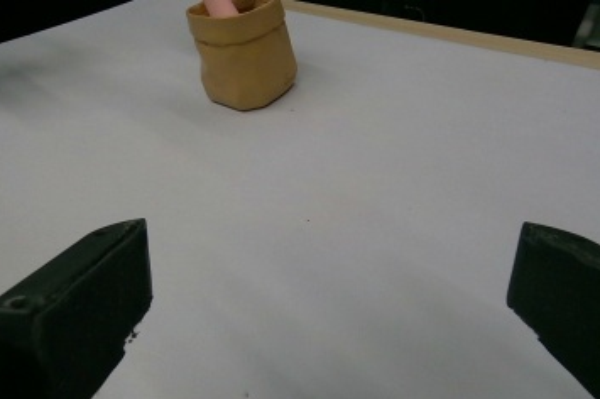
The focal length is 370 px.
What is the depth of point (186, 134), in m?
0.297
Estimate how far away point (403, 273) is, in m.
0.186
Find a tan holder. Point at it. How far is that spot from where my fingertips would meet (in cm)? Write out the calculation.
Where the fingertips would meet: at (320, 231), depth: about 11.2 cm
Tan holder: at (249, 65), depth: about 28.6 cm
Ahead = object depth - fingertip depth = 28.6 - 11.2 = 17.4 cm
Right of the fingertips: about -4.2 cm
Down from the fingertips: about -11.7 cm
Total distance = sqrt(ahead^2 + right^2 + down^2) = sqrt(17.4^2 + (-4.2)^2 + (-11.7)^2) = 21.4 cm
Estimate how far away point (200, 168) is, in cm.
26.4
